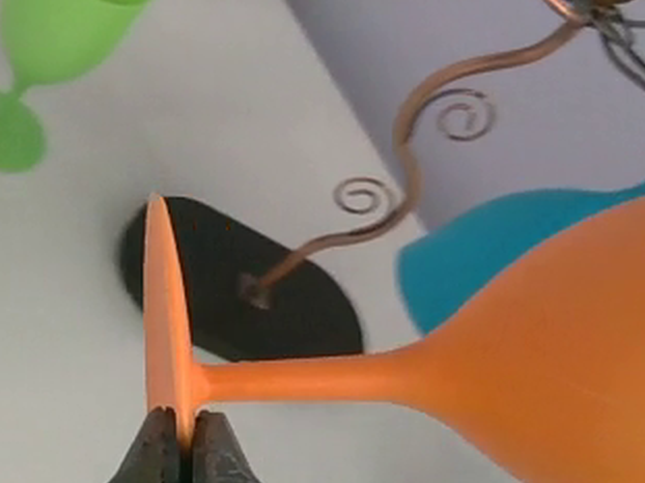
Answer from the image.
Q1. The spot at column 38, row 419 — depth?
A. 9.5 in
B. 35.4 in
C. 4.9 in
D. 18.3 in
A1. D

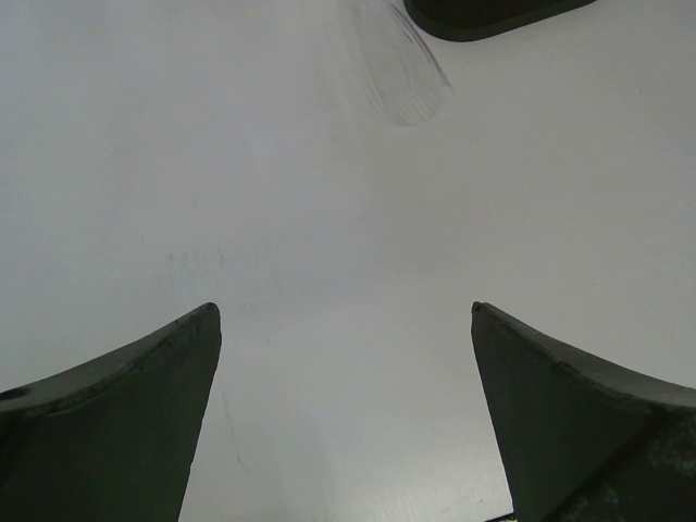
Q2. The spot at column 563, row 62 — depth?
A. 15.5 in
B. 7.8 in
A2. A

